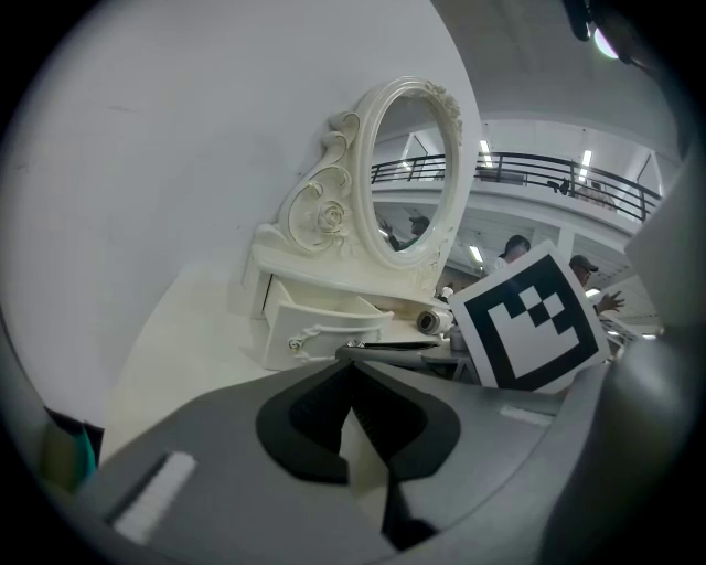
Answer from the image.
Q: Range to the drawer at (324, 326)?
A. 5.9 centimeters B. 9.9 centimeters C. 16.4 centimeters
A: C.
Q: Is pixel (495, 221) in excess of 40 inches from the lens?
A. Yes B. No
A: A.
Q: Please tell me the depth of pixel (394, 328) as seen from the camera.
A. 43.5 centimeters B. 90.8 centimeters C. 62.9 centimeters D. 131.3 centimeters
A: A.
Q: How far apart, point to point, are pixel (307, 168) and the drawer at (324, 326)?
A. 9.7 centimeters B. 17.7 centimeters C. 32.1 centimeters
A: C.
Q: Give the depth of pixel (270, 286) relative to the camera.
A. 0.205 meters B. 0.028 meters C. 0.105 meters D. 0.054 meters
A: A.
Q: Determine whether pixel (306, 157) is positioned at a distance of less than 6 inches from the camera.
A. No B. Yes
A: A.
